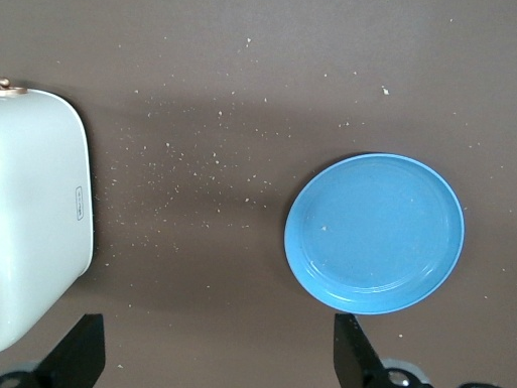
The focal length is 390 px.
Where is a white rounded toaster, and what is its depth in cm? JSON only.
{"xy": [15, 221], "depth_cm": 31.6}
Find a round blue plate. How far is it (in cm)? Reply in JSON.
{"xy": [375, 233], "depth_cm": 45.4}
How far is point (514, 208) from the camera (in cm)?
44.2
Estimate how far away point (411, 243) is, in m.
0.45
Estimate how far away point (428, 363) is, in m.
0.51
